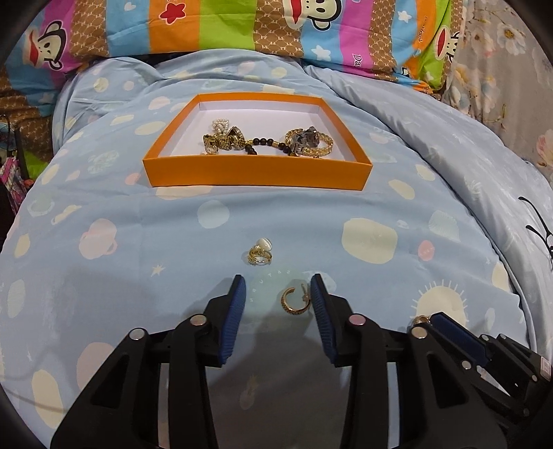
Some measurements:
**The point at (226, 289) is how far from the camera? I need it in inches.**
The point at (226, 289) lies at roughly 4.8 inches from the camera.

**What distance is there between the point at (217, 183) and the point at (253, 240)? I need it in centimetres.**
The distance from the point at (217, 183) to the point at (253, 240) is 6.8 centimetres.

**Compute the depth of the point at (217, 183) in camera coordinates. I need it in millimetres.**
The camera is separated from the point at (217, 183) by 179 millimetres.

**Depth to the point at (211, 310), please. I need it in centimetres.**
The range from the camera to the point at (211, 310) is 8.7 centimetres.

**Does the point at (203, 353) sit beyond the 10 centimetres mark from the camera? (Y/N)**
N.

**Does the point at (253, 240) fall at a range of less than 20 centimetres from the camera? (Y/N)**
Y.

